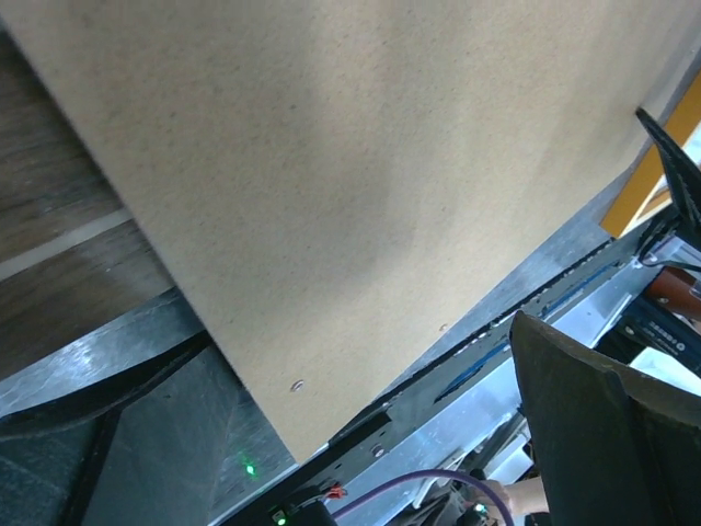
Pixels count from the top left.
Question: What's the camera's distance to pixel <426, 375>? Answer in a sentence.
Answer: The distance from the camera to pixel <426, 375> comes out to 35.7 cm.

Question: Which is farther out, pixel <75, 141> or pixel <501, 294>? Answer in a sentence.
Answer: Of the two, pixel <75, 141> and pixel <501, 294>, the farther is pixel <501, 294>.

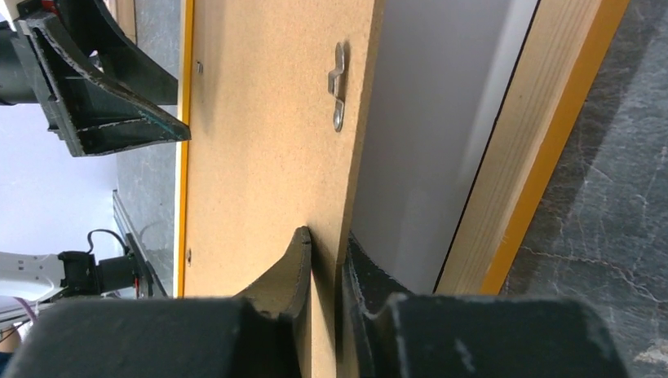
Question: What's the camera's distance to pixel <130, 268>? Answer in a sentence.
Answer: The distance from the camera to pixel <130, 268> comes out to 66.4 cm.

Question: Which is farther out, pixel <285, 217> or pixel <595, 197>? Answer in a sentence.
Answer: Of the two, pixel <285, 217> and pixel <595, 197>, the farther is pixel <285, 217>.

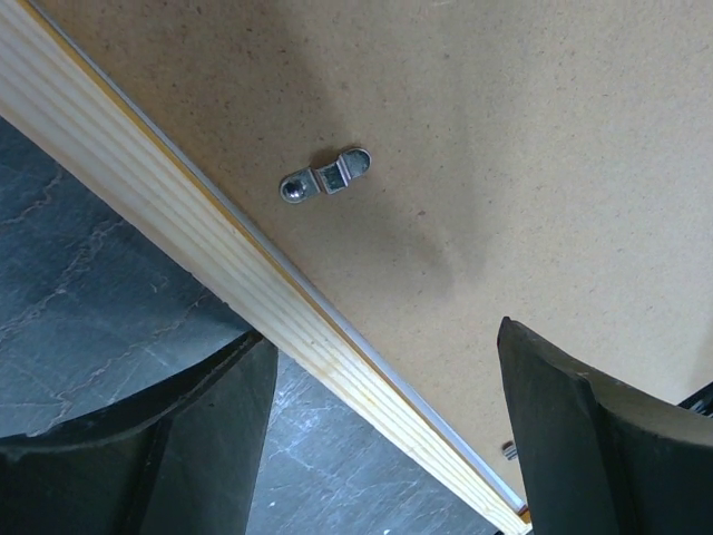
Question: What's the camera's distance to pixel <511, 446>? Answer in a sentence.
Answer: The distance from the camera to pixel <511, 446> comes out to 24.8 cm.

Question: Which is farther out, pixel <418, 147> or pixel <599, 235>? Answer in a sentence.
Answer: Of the two, pixel <418, 147> and pixel <599, 235>, the farther is pixel <599, 235>.

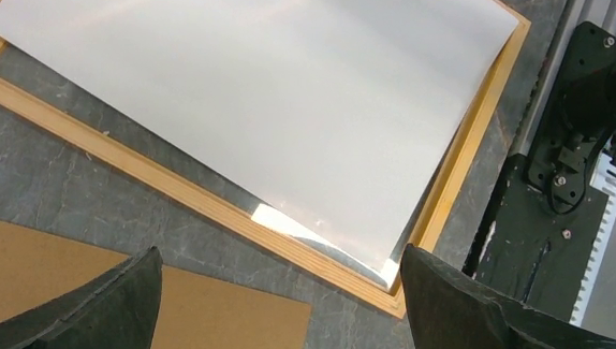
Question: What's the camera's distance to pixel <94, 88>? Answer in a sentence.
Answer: The distance from the camera to pixel <94, 88> comes out to 40.1 cm.

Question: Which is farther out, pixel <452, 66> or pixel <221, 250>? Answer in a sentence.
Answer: Of the two, pixel <452, 66> and pixel <221, 250>, the farther is pixel <452, 66>.

